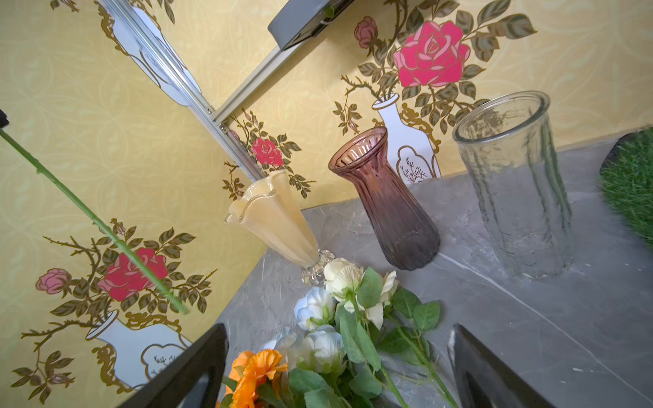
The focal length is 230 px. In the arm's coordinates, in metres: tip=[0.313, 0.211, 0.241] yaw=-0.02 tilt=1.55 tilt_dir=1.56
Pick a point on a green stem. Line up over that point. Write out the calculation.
Green stem: pixel (391, 384)
Spot straight below the gripper: below the image
Error right in the image ≈ -0.062 m
Error up in the image ≈ 0.095 m
Image right, in the arm's axes = (cos(yaw), sin(yaw)) = (cos(-0.02), sin(-0.02)) = (1.000, -0.020)
Image up, in the arm's axes = (-sin(yaw), cos(yaw)) = (0.020, 1.000)
Move = error right × image right + error up × image up = -0.062 × (1.000, -0.020) + 0.095 × (0.020, 1.000) = (-0.060, 0.096) m
Goal = tip + move = (0.313, 0.211) + (-0.060, 0.096) = (0.253, 0.307) m
Length of the move = √((-0.060)² + 0.096²) = 0.113 m
Lined up before moving (within 0.02 m)? 0.113 ≥ 0.02, so no
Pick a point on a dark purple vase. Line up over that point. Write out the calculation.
Dark purple vase: pixel (402, 224)
Spot straight below the gripper: below the image
Error right in the image ≈ 0.035 m
Error up in the image ≈ 0.238 m
Image right, in the arm's axes = (cos(yaw), sin(yaw)) = (cos(-0.02), sin(-0.02)) = (1.000, -0.020)
Image up, in the arm's axes = (-sin(yaw), cos(yaw)) = (0.020, 1.000)
Move = error right × image right + error up × image up = 0.035 × (1.000, -0.020) + 0.238 × (0.020, 1.000) = (0.040, 0.237) m
Goal = tip + move = (0.313, 0.211) + (0.040, 0.237) = (0.353, 0.448) m
Length of the move = √(0.040² + 0.237²) = 0.240 m
Lined up before moving (within 0.02 m)? 0.240 ≥ 0.02, so no
